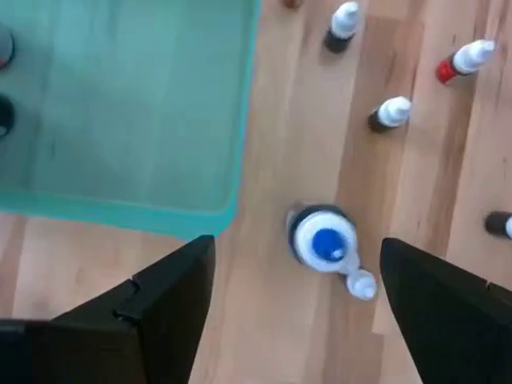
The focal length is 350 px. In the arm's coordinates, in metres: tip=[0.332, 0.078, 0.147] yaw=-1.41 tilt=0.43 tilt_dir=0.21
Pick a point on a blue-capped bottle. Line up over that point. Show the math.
Blue-capped bottle: at (321, 229)
Where the gripper would land: (298, 245)
Error right in the image ~ 0.010 m
Error up in the image ~ 0.007 m
Image right, in the arm's axes = (cos(yaw), sin(yaw)) = (cos(-1.41), sin(-1.41)) = (0.160, -0.987)
Image up, in the arm's axes = (-sin(yaw), cos(yaw)) = (0.987, 0.160)
Move = error right * image right + error up * image up = 0.010 * (0.160, -0.987) + 0.007 * (0.987, 0.160) = (0.009, -0.009) m
Target = tip + move = (0.332, 0.078) + (0.009, -0.009) = (0.341, 0.069) m
Distance to move = sqrt(0.009**2 + (-0.009)**2) = 0.013 m
Lined up already (within 0.02 m)? 0.013 < 0.02, so yes
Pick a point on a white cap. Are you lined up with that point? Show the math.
White cap: at (474, 54)
Where the gripper would land: (298, 245)
Error right in the image ~ 0.113 m
Error up in the image ~ 0.113 m
Image right, in the arm's axes = (cos(yaw), sin(yaw)) = (cos(-1.41), sin(-1.41)) = (0.160, -0.987)
Image up, in the arm's axes = (-sin(yaw), cos(yaw)) = (0.987, 0.160)
Move = error right * image right + error up * image up = 0.113 * (0.160, -0.987) + 0.113 * (0.987, 0.160) = (0.130, -0.093) m
Target = tip + move = (0.332, 0.078) + (0.130, -0.093) = (0.462, -0.015) m
Distance to move = sqrt(0.130**2 + (-0.093)**2) = 0.160 m
Lined up (within 0.02 m)? 0.160 >= 0.02, so no
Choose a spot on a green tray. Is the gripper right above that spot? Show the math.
Green tray: at (125, 80)
Where the gripper would land: (298, 245)
Error right in the image ~ -0.124 m
Error up in the image ~ 0.116 m
Image right, in the arm's axes = (cos(yaw), sin(yaw)) = (cos(-1.41), sin(-1.41)) = (0.160, -0.987)
Image up, in the arm's axes = (-sin(yaw), cos(yaw)) = (0.987, 0.160)
Move = error right * image right + error up * image up = -0.124 * (0.160, -0.987) + 0.116 * (0.987, 0.160) = (0.095, 0.141) m
Target = tip + move = (0.332, 0.078) + (0.095, 0.141) = (0.427, 0.219) m
Distance to move = sqrt(0.095**2 + 0.141**2) = 0.170 m
Lined up (within 0.02 m)? 0.170 >= 0.02, so no
